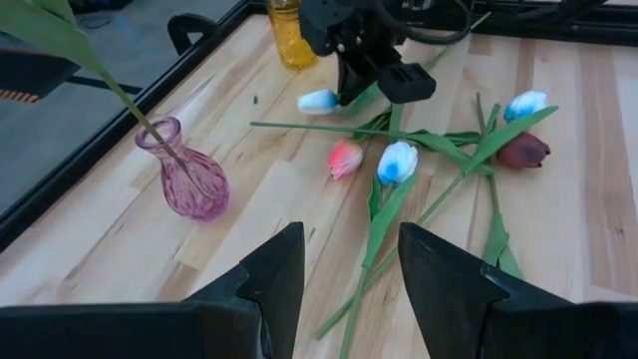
Question: If this image were projected onto a thin screen and watched from in front of the screen, would the white tulip at (400, 159) appear to the left or right of the dark red tulip at (523, 153)?
Answer: Left

Question: Is the white tulip at (400, 159) the wrong answer to 'which is more to the right in this image, the white tulip at (400, 159) or the purple vase at (195, 193)?'
Answer: No

Question: If the robot clears objects from left to right in the image, which does it pick first, the leaf at (382, 220) or the dark red tulip at (523, 153)?
Answer: The leaf

Question: Would a person facing the camera see the purple vase at (195, 193) to the right of the leaf at (382, 220)?
Answer: Yes

